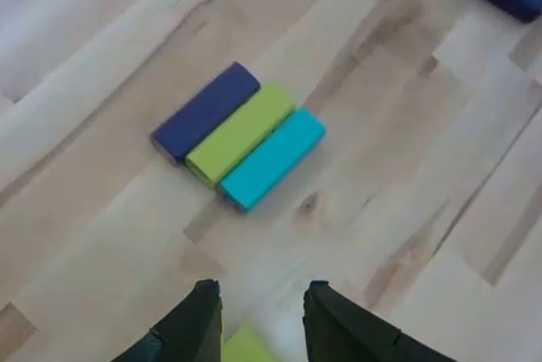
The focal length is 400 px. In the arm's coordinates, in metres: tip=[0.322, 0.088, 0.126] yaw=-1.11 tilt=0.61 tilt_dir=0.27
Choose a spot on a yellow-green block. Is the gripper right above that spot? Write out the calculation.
Yellow-green block: at (244, 129)
Where the gripper would land: (215, 316)
Gap right in the picture ≈ 0.015 m
Gap up in the picture ≈ 0.112 m
Picture right, in the arm's axes = (cos(yaw), sin(yaw)) = (cos(-1.11), sin(-1.11)) = (0.445, -0.896)
Picture up, in the arm's axes = (-sin(yaw), cos(yaw)) = (0.896, 0.445)
Move = gap right × picture right + gap up × picture up = 0.015 × (0.445, -0.896) + 0.112 × (0.896, 0.445) = (0.107, 0.036) m
New position = tip + move = (0.322, 0.088) + (0.107, 0.036) = (0.429, 0.124) m
Distance to move = √(0.107² + 0.036²) = 0.113 m
Lined up (within 0.02 m)? 0.113 ≥ 0.02, so no
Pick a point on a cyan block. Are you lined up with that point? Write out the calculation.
Cyan block: at (266, 166)
Where the gripper would land: (215, 316)
Gap right in the picture ≈ 0.029 m
Gap up in the picture ≈ 0.090 m
Picture right, in the arm's axes = (cos(yaw), sin(yaw)) = (cos(-1.11), sin(-1.11)) = (0.445, -0.896)
Picture up, in the arm's axes = (-sin(yaw), cos(yaw)) = (0.896, 0.445)
Move = gap right × picture right + gap up × picture up = 0.029 × (0.445, -0.896) + 0.090 × (0.896, 0.445) = (0.094, 0.014) m
New position = tip + move = (0.322, 0.088) + (0.094, 0.014) = (0.416, 0.102) m
Distance to move = √(0.094² + 0.014²) = 0.095 m
Lined up (within 0.02 m)? 0.095 ≥ 0.02, so no
